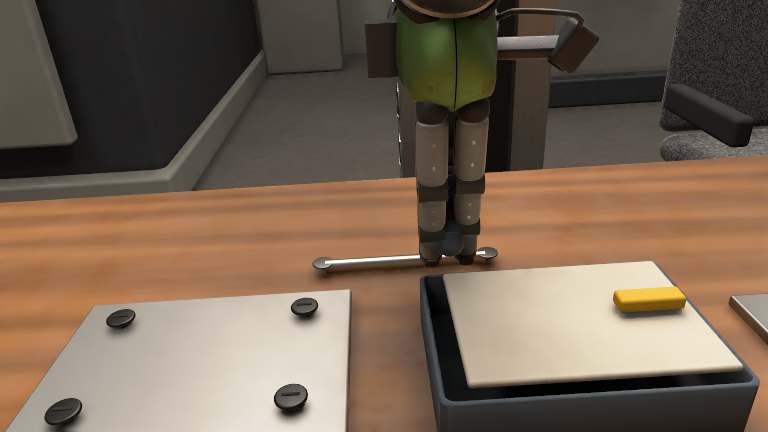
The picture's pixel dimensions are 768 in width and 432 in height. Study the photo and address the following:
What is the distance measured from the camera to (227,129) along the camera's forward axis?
341.1 cm

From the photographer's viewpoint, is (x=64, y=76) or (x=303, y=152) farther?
(x=303, y=152)

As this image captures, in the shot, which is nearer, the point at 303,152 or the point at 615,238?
the point at 615,238

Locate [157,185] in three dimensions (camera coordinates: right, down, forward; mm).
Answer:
(-967, -130, 2417)

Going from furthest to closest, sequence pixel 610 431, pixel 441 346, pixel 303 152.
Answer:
pixel 303 152 → pixel 441 346 → pixel 610 431

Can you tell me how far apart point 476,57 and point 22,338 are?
34.2cm

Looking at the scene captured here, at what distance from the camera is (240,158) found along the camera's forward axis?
3.073 meters

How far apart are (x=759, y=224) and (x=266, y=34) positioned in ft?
15.164

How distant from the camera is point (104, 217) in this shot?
1.757 ft

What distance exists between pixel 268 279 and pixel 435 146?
0.179 metres

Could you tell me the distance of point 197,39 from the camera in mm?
3091

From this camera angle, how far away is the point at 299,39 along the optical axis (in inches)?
183.92

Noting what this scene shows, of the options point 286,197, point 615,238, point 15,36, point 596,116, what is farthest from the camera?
point 596,116

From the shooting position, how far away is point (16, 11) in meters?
2.066

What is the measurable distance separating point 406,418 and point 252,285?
0.172 m

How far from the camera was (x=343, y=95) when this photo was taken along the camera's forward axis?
4120 millimetres

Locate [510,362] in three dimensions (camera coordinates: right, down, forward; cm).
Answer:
(6.1, 7.1, 27.4)

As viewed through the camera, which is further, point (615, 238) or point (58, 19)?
point (58, 19)

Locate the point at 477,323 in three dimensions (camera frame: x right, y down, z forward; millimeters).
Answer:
(50, 57, 302)

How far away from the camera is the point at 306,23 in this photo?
4.616 metres

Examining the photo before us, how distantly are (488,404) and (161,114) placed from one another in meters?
2.521

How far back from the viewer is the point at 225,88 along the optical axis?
11.869 ft

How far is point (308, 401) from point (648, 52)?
3.808 metres
